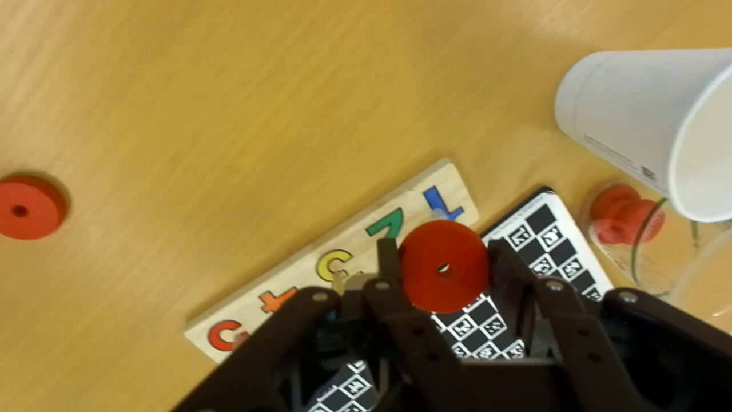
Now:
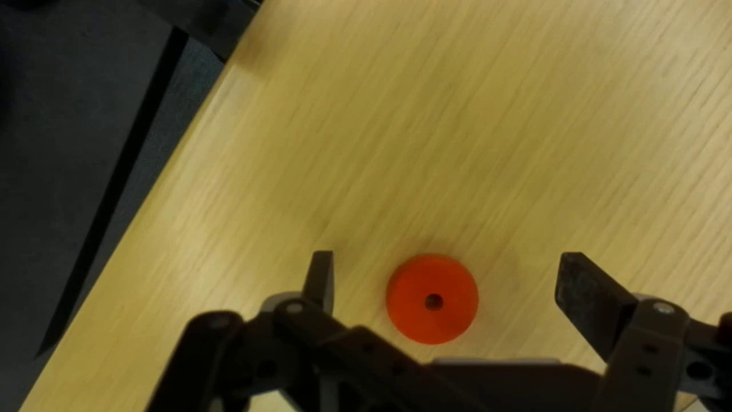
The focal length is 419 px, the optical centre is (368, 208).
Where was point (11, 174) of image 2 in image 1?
out of view
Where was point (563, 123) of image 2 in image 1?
[134, 94]
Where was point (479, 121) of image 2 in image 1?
[61, 79]
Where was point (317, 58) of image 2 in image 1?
out of view
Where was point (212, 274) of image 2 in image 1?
out of view
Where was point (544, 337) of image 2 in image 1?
[128, 240]
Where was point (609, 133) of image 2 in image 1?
[172, 107]
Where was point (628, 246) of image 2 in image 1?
[189, 186]
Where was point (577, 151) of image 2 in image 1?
[146, 116]
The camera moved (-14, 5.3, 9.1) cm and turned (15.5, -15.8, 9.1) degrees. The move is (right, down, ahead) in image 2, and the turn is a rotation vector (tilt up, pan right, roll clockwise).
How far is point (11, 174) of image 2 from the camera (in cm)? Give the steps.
Match in image 1: out of view, so can't triangulate
Depth ≈ 17.1 cm
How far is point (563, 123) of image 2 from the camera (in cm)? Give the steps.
Match in image 1: (134, 94)
Lens distortion: small
Without the rotation = (134, 94) rotated by (-15.5, 15.8, -9.1) degrees = (268, 241)
Parallax in x = 268 − 563 = -295 px
Pixels from centre = 268 − 368 = -100 px
Depth = (focal length × move right − pixels from centre × move ahead) ÷ parallax = (419 × (-14) − (-100) × 9.1) ÷ (-295) = (-5866 − (-910)) ÷ (-295) = -4956 ÷ (-295) = 16.8 cm
